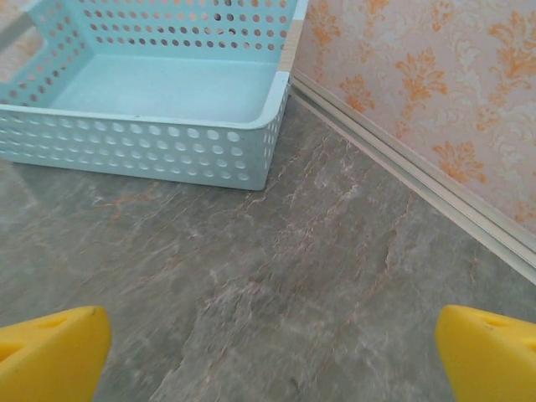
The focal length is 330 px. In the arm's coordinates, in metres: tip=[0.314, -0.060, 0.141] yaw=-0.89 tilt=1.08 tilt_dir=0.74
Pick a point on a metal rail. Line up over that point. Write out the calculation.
Metal rail: at (419, 179)
Spot straight below the gripper: (293, 381)
Offset right in the picture ≈ 0.117 m
Offset up in the picture ≈ 0.155 m
Picture right, in the arm's axes = (cos(yaw), sin(yaw)) = (cos(-0.89), sin(-0.89)) = (0.629, -0.777)
Picture up, in the arm's axes = (-sin(yaw), cos(yaw)) = (0.777, 0.629)
Move = offset right × picture right + offset up × picture up = 0.117 × (0.629, -0.777) + 0.155 × (0.777, 0.629) = (0.194, 0.007) m
New position = tip + move = (0.314, -0.060) + (0.194, 0.007) = (0.508, -0.053) m
Length of the move = √(0.194² + 0.007²) = 0.194 m
Lined up already (within 0.02 m)? 0.194 ≥ 0.02, so no
